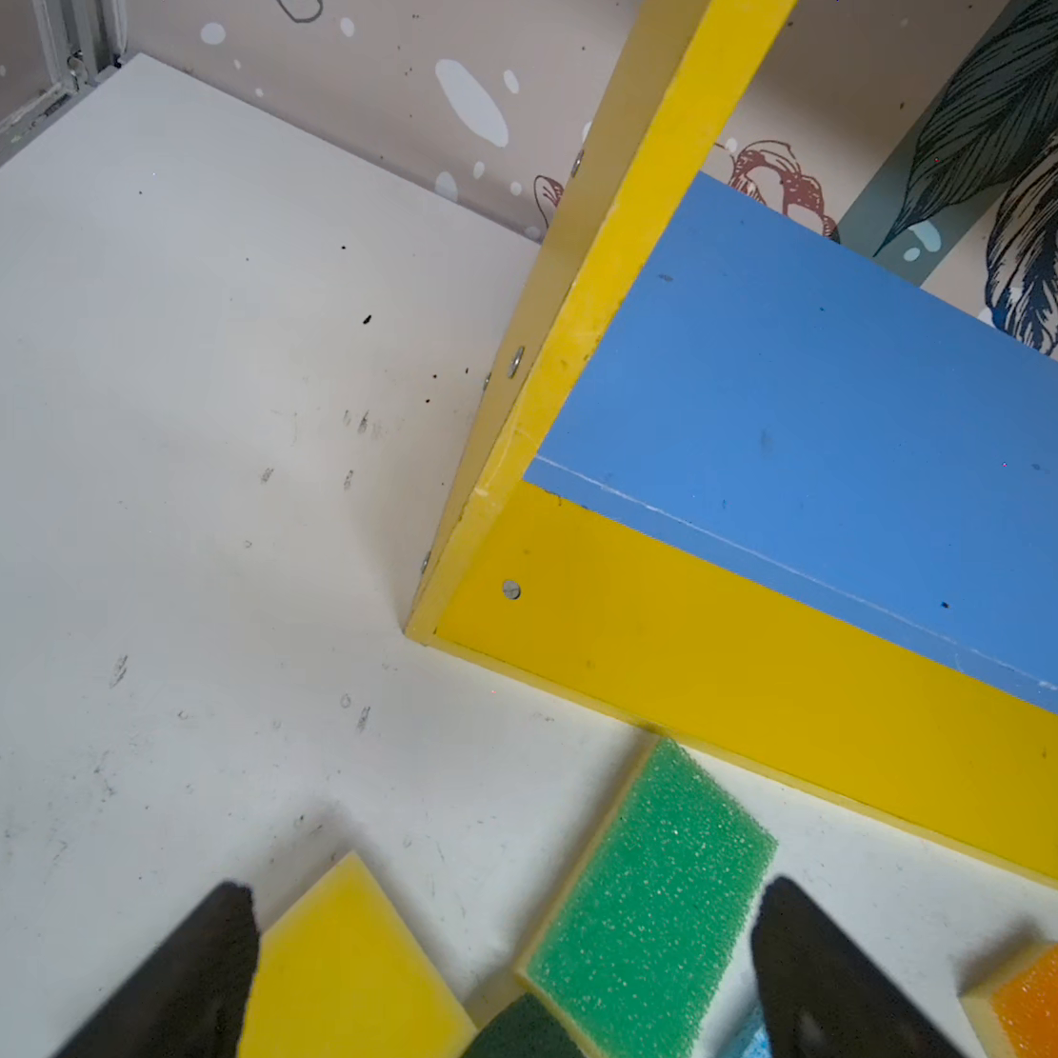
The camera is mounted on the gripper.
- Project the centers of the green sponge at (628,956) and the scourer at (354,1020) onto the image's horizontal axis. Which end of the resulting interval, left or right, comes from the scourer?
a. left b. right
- a. left
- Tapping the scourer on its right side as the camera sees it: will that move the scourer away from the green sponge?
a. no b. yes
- b. yes
